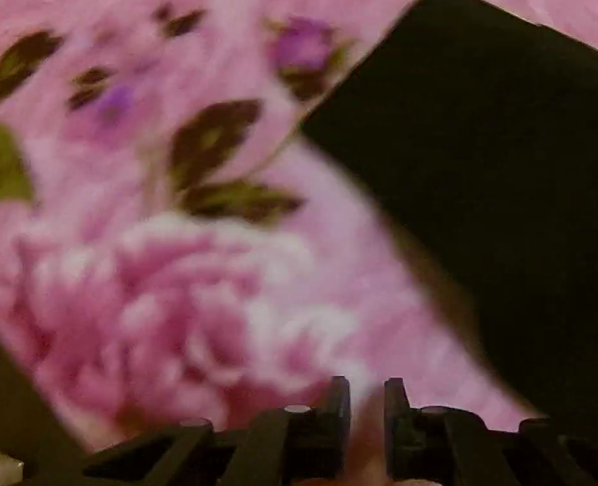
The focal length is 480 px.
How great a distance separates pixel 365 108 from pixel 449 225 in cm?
6.1

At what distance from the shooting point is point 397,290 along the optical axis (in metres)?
0.179

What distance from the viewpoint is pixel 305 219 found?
0.614 feet

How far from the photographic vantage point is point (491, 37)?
0.196 meters

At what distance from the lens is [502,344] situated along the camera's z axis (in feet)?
0.559

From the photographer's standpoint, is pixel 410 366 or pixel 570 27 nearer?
pixel 410 366

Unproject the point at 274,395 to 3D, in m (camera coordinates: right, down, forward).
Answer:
(-0.010, 0.056, 0.174)

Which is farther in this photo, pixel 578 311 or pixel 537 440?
pixel 578 311

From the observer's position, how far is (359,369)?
17.3 cm

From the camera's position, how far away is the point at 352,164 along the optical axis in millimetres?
191

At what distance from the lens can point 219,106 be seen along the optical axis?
0.665 ft

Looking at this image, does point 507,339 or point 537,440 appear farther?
point 507,339

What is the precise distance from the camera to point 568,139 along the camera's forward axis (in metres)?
0.178

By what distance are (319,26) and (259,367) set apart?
0.498 ft

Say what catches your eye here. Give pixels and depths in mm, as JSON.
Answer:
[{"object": "pink floral cover", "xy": [176, 287], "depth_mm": 186}, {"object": "black garment", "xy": [574, 197], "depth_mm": 172}]

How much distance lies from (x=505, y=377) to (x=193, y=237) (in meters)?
0.135

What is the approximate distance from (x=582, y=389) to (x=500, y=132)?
11.1cm

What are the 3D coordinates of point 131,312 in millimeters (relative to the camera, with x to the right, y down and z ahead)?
(-69, 27, 187)
